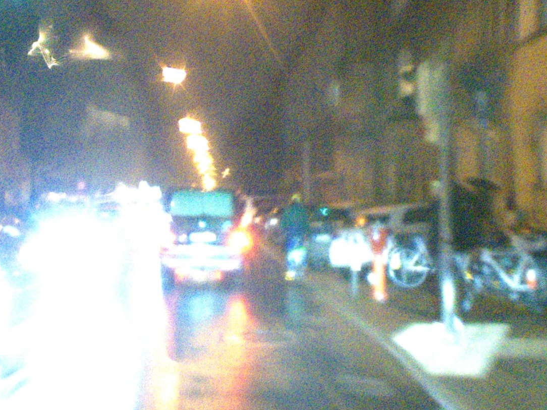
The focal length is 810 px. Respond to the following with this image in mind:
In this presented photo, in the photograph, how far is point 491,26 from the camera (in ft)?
84.3

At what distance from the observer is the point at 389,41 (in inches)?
1411

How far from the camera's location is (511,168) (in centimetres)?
2378

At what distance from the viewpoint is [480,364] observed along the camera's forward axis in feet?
25.6

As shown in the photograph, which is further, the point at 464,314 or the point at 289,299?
the point at 289,299

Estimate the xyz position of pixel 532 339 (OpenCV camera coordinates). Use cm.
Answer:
(269, 134, 863)

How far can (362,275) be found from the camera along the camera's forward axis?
13778mm

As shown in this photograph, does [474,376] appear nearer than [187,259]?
Yes

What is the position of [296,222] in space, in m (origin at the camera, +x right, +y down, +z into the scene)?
(0.46, 0.35, 16.67)

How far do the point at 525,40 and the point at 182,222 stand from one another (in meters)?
11.8

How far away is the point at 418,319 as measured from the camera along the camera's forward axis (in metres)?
10.0

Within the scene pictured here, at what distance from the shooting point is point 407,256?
14.7 meters

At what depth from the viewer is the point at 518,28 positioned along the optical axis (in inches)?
924

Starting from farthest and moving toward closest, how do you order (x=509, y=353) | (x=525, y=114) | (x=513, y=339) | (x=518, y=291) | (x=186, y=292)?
(x=525, y=114) → (x=186, y=292) → (x=518, y=291) → (x=513, y=339) → (x=509, y=353)

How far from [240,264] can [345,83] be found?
33.6 m

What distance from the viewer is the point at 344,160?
57.5 meters

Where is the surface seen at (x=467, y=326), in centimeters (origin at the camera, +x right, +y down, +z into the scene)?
(223, 133, 953)

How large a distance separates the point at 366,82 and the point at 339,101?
12.7 meters

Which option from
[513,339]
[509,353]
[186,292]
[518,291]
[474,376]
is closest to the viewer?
[474,376]

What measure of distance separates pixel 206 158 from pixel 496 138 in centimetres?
4952

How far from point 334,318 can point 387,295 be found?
2460mm

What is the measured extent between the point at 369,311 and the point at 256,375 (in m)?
4.16

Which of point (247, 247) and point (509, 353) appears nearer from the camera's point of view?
point (509, 353)
